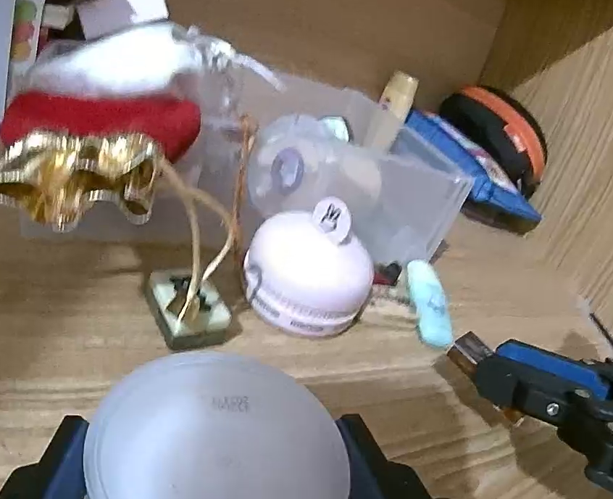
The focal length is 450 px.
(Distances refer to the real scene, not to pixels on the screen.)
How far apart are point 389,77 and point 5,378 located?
1.726 ft

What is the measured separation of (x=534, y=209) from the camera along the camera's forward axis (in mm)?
467

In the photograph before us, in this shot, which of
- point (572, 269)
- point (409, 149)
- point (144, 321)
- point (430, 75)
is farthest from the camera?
point (430, 75)

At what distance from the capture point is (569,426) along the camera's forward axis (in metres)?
0.131

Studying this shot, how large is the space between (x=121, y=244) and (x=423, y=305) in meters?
0.171

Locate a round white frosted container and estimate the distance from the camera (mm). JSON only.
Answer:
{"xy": [214, 492], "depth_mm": 79}

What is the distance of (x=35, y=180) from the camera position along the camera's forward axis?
10.2cm

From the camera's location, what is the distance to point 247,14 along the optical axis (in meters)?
0.420

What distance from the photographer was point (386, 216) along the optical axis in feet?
0.868

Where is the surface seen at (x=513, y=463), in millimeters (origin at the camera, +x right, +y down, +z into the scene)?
(110, 100, 187)

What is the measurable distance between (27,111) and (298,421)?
5.68 inches

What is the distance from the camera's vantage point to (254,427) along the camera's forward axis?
9.3 cm

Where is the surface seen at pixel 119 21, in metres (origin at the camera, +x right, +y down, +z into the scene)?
(-0.142, -0.195, 0.310)

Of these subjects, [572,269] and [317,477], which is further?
[572,269]

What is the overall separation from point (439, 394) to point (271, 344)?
0.298ft

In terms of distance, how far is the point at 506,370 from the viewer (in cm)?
16.4

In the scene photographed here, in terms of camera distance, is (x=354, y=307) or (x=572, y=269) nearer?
(x=354, y=307)

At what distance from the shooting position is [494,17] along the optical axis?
1.700 ft
